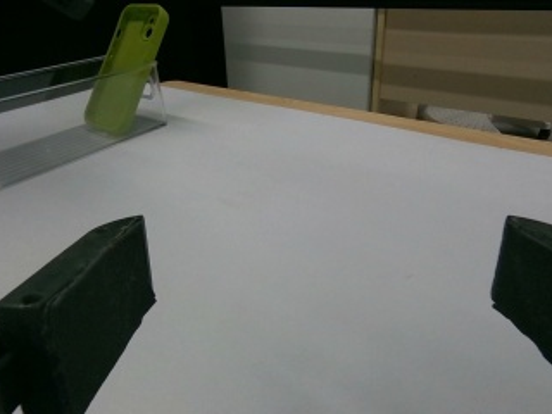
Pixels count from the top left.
1. From the camera, how far is the case seen at (125,69)? (Use "none" if it's out of view.)
15.7 inches.
2. What depth would a depth sensor at the camera report for the rack? (Use "none" if it's out of view.)
13.5 inches.
3. How far back from the lens is the spot at pixel (456,294)?
8.0 inches.
4. Report the point-to-point distance between the spot at pixel (147,38) and the spot at pixel (420,333).
16.4 inches.
